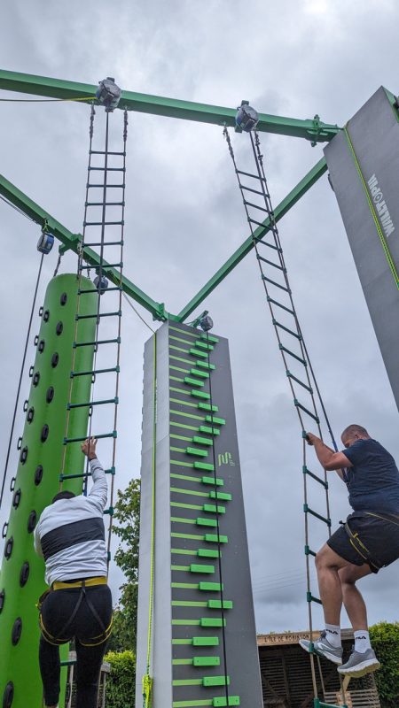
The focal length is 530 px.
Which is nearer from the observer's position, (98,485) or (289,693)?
(98,485)

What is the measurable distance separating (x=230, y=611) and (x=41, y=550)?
151 inches

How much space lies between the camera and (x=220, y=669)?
19.2 ft

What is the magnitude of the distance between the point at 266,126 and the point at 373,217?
2.13 m

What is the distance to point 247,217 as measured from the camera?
5.82 m

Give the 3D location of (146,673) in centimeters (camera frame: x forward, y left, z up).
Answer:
(573, 57, -346)

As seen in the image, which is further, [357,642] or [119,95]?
[119,95]

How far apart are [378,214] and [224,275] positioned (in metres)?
3.82

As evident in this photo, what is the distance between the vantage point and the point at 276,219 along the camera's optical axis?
726 centimetres

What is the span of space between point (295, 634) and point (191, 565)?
771cm

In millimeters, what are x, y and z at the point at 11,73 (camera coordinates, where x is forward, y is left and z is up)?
(5832, 2059, 3082)

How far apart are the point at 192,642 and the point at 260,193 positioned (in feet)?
16.3

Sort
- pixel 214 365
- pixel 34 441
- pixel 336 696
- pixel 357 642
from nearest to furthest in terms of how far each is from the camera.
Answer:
pixel 357 642 < pixel 34 441 < pixel 214 365 < pixel 336 696

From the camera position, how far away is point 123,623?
42.7 feet

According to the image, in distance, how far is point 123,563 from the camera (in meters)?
13.8

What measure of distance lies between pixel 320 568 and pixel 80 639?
58.9 inches

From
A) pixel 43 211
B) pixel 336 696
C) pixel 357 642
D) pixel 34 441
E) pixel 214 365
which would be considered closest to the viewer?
pixel 357 642

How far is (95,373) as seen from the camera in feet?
18.1

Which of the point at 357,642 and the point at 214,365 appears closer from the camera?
the point at 357,642

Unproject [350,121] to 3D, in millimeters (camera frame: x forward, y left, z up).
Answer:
(5473, -1558, 2398)

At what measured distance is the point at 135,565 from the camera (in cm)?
1370

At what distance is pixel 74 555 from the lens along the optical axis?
301 cm

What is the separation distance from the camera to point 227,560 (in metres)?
6.68
